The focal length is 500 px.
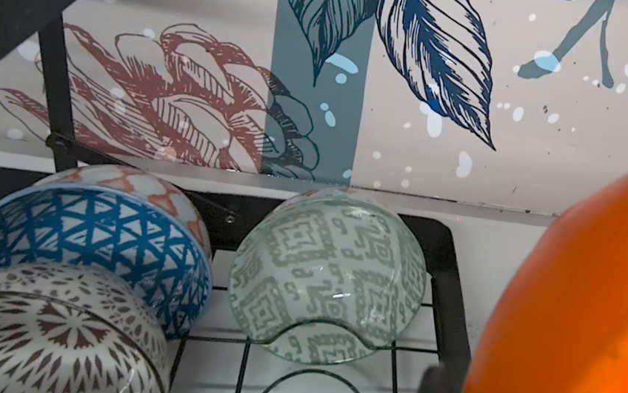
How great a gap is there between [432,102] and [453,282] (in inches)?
7.24

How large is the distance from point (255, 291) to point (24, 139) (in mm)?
303

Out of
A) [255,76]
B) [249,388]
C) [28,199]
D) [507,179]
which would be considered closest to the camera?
[28,199]

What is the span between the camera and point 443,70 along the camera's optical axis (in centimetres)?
45.3

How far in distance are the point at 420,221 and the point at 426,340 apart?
0.077 m

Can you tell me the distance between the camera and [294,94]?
48.6 cm

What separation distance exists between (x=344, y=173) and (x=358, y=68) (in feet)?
0.357

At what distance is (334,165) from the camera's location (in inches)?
20.64

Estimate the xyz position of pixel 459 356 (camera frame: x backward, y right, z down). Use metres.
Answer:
(-0.317, 0.091, 0.092)

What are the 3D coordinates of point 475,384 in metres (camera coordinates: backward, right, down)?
(-0.074, 0.024, 0.025)

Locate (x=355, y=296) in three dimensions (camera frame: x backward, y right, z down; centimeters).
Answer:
(-38.2, 3.3, 6.5)

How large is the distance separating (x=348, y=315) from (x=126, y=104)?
0.282 metres

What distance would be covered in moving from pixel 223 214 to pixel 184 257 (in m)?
0.067

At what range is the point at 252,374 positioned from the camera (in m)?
0.342

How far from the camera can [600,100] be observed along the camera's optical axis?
1.464 feet

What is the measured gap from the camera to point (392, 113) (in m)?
0.485

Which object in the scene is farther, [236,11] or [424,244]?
[236,11]

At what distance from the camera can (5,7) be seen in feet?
0.550

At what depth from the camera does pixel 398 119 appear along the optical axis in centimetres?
48.8

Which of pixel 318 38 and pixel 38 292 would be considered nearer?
pixel 38 292

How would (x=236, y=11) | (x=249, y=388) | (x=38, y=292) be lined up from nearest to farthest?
1. (x=38, y=292)
2. (x=249, y=388)
3. (x=236, y=11)

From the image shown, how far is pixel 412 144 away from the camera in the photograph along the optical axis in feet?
1.648
